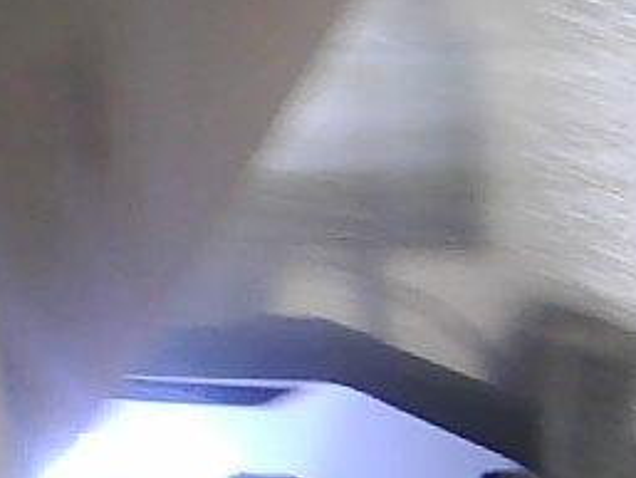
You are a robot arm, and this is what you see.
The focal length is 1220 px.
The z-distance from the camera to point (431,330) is 83 centimeters.
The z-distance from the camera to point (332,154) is 78 centimeters.
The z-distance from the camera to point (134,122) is 22 centimeters.
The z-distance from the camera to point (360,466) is 70 centimeters.
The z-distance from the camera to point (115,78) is 20 centimeters.
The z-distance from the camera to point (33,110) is 18 centimeters.
